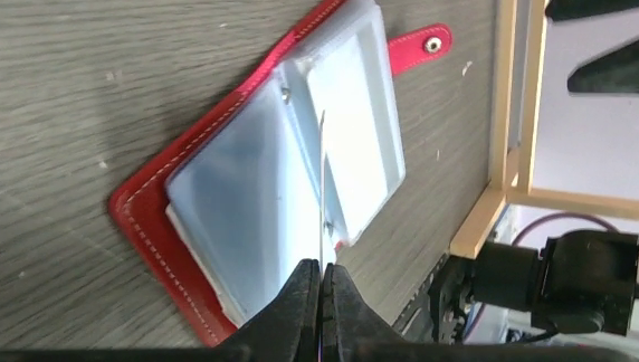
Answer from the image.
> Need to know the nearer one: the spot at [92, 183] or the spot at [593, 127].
Of the spot at [92, 183] and the spot at [593, 127], the camera is closer to the spot at [92, 183].
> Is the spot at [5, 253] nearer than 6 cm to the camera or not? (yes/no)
No.
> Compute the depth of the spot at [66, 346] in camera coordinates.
The image puts the spot at [66, 346] at a depth of 12.2 cm.
